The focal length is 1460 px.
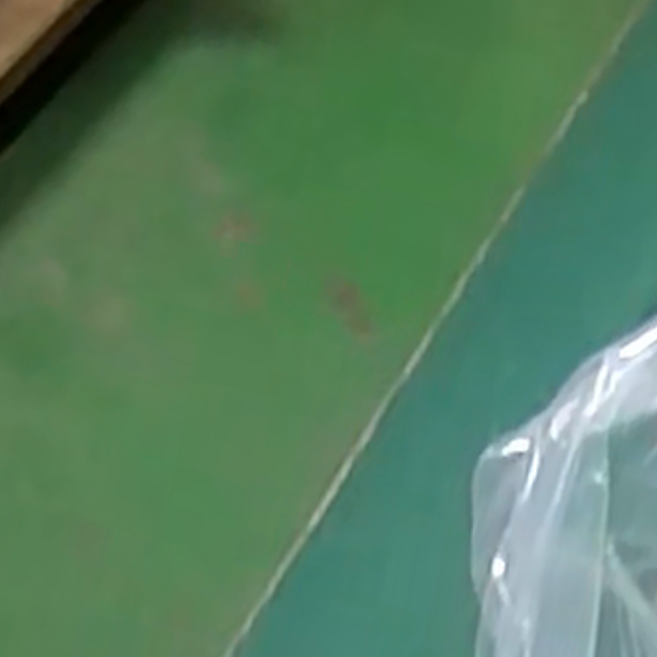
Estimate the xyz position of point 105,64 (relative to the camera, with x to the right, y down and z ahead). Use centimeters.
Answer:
(-21.8, -25.9, 141.2)

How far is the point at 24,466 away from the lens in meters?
1.184

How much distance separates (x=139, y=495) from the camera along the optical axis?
3.807 ft

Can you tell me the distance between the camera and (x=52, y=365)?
123.4cm

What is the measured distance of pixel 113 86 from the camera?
140.9 cm

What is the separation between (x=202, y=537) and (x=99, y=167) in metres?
0.409

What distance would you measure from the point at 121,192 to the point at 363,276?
241 millimetres

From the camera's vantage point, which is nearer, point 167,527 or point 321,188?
point 167,527

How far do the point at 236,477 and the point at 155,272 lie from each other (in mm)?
235

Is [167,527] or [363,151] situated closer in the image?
[167,527]

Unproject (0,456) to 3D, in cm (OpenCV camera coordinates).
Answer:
(-27.1, 10.6, 119.6)

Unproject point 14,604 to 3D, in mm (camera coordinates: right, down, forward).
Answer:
(-246, 217, 1141)

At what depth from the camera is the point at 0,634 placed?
113.2cm

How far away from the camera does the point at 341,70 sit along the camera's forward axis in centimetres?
143.5

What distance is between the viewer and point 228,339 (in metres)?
1.292

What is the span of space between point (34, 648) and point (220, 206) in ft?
1.489

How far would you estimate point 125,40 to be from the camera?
1416mm

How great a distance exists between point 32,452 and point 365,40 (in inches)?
21.22

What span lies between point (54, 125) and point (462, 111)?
0.390 metres

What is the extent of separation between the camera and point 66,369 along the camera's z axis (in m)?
1.236

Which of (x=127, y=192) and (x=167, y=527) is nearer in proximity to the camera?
(x=167, y=527)
